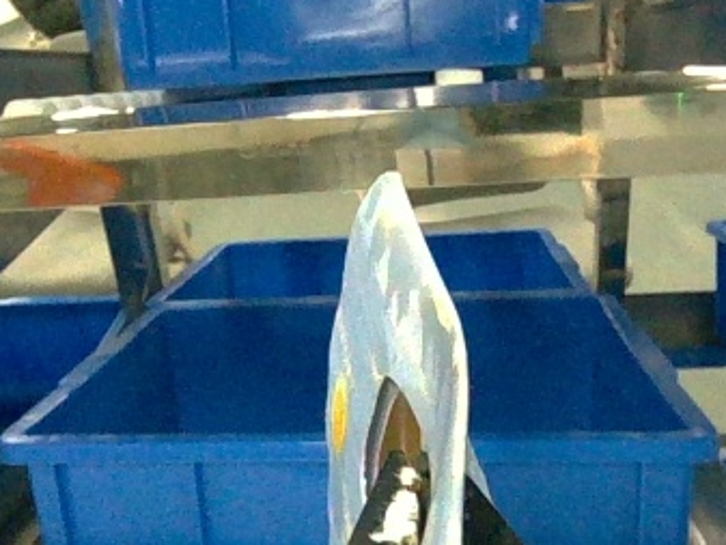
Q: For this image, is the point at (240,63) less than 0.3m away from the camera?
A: No
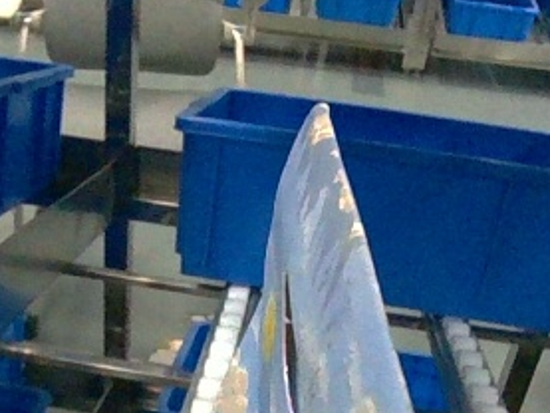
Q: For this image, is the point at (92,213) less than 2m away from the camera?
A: Yes
